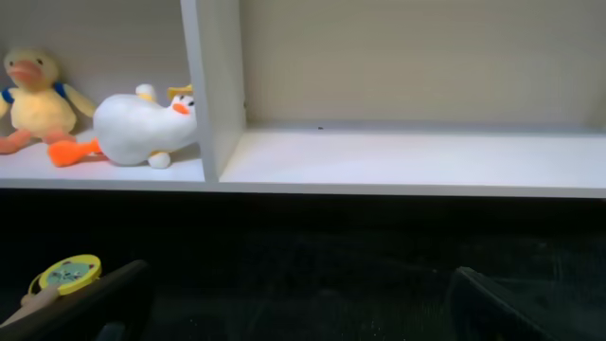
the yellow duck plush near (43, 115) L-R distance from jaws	Left: 0.307 metres.
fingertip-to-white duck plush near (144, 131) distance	0.262 metres.
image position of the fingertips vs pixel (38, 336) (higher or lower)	Higher.
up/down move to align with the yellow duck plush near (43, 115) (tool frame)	Down: 0.037 metres.
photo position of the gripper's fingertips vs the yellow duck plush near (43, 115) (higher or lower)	Lower.
